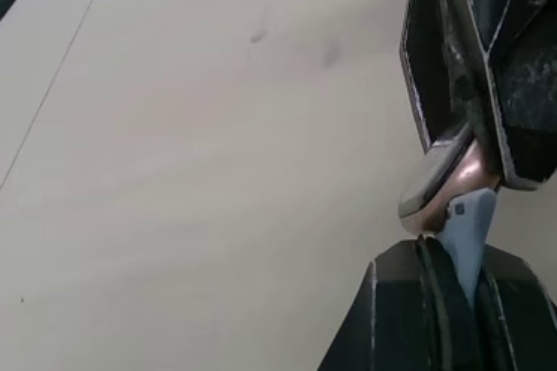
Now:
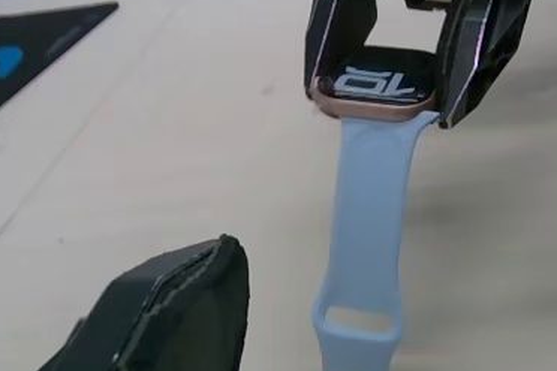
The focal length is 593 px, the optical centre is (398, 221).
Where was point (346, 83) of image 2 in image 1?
moved
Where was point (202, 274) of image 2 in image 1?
on the gripper
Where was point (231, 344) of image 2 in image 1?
on the gripper
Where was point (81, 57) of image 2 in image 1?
[24, 19]
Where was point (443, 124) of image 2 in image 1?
moved
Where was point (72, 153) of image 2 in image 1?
[25, 161]
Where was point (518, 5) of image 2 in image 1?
moved
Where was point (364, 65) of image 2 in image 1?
moved
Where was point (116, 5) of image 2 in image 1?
out of view
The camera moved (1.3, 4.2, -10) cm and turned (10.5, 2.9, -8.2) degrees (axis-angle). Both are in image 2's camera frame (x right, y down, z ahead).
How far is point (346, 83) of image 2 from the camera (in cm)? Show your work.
In image 1: it moved, so can't triangulate
Depth ~ 16.4 cm
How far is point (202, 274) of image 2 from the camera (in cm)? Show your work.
In image 1: it moves with the camera, so can't triangulate
Depth ~ 7.9 cm
